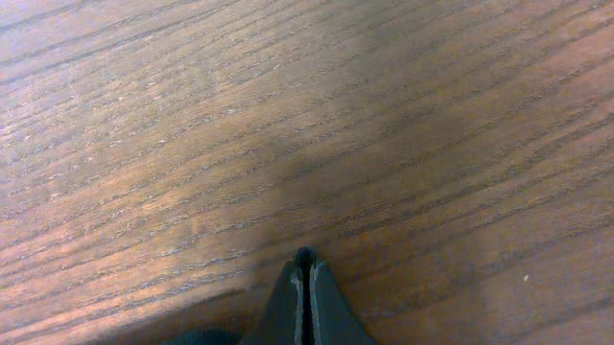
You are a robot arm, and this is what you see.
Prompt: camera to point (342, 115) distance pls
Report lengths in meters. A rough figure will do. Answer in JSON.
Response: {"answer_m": 0.11}

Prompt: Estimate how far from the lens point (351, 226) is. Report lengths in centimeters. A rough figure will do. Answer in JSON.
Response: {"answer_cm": 10}

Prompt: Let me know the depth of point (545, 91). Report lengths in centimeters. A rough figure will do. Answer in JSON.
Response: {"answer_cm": 10}

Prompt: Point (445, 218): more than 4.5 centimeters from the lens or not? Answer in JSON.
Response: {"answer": true}

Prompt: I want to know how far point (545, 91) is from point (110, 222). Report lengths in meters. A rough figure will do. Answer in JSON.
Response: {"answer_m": 0.16}

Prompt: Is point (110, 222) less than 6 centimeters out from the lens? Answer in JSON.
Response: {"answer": false}

